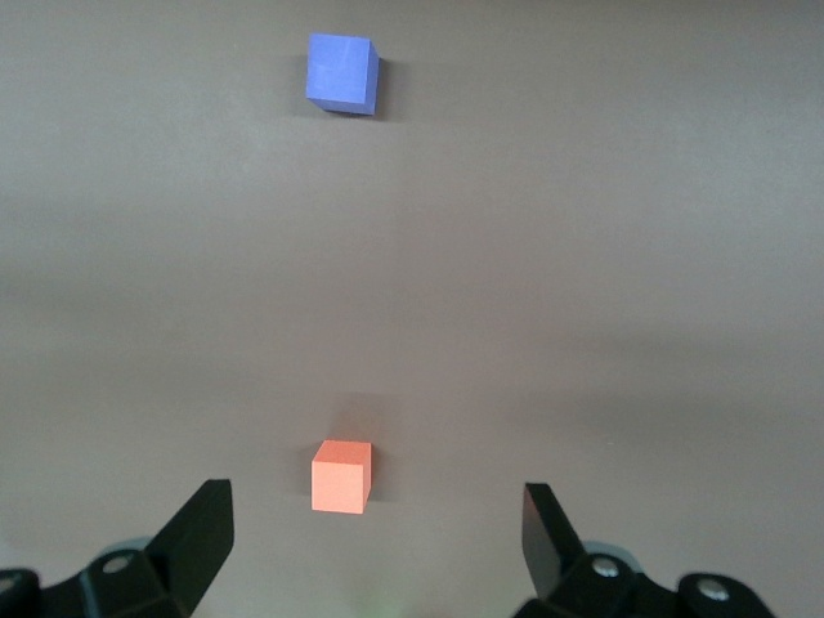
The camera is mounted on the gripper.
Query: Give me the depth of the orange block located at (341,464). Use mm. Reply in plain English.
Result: The range from the camera to the orange block located at (341,464) is 576 mm.
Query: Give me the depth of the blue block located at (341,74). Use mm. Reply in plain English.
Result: The range from the camera to the blue block located at (341,74) is 483 mm.
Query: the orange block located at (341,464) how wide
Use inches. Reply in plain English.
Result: The physical width of the orange block located at (341,464) comes out to 2.7 in.
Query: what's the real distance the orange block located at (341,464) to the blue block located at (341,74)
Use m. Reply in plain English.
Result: The Euclidean distance from the orange block located at (341,464) to the blue block located at (341,74) measures 0.419 m.
